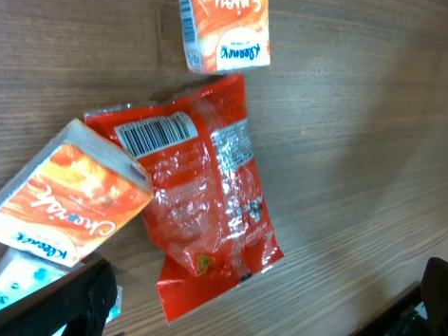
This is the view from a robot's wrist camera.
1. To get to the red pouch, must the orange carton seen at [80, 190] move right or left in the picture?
right
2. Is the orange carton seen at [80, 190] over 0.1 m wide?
nope
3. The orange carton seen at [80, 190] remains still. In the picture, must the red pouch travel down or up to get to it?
down
